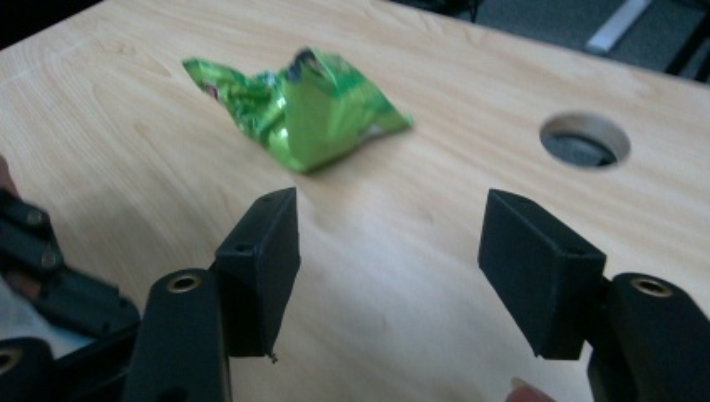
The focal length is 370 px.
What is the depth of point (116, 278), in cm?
20.7
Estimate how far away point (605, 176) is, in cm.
20.5
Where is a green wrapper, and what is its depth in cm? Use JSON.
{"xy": [302, 104], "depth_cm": 18.5}
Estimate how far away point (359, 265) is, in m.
0.19
